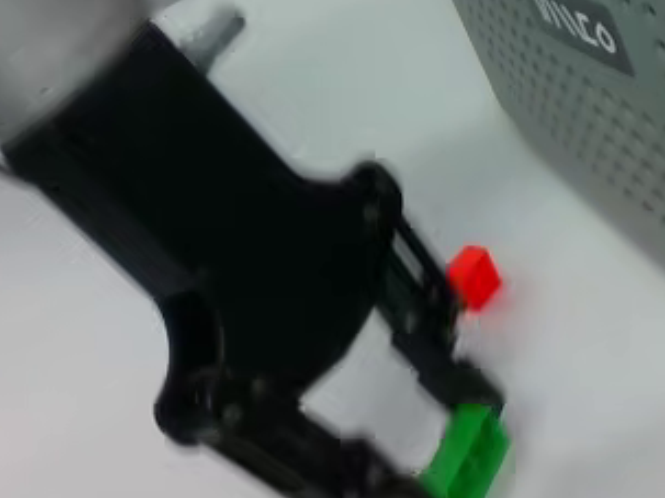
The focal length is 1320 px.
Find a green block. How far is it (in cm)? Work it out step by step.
Pixel: (459, 474)
Opposite edges: (437, 450), (494, 478)
Apparent span = sqrt((494 - 437)**2 + (478 - 450)**2) = 64 px
True span ~ 1.8 cm
Depth = focal length * true span / apparent span = 1320 * 1.8 / 64 = 37.1 cm
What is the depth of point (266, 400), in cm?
29.6
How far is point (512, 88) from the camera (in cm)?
45.5
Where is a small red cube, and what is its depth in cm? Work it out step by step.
Pixel: (475, 277)
Opposite edges: (455, 257), (492, 295)
Apparent span = sqrt((492 - 455)**2 + (295 - 257)**2) = 53 px
True span ~ 1.7 cm
Depth = focal length * true span / apparent span = 1320 * 1.7 / 53 = 42.3 cm
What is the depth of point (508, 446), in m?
0.362
